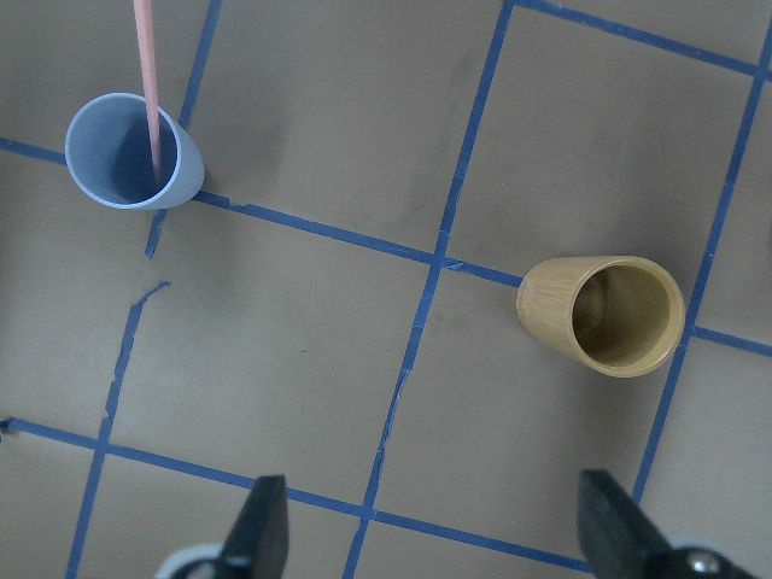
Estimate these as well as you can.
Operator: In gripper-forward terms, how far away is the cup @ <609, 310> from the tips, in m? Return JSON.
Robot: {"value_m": 0.326}
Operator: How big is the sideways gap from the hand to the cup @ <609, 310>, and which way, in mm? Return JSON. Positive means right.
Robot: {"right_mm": 178}
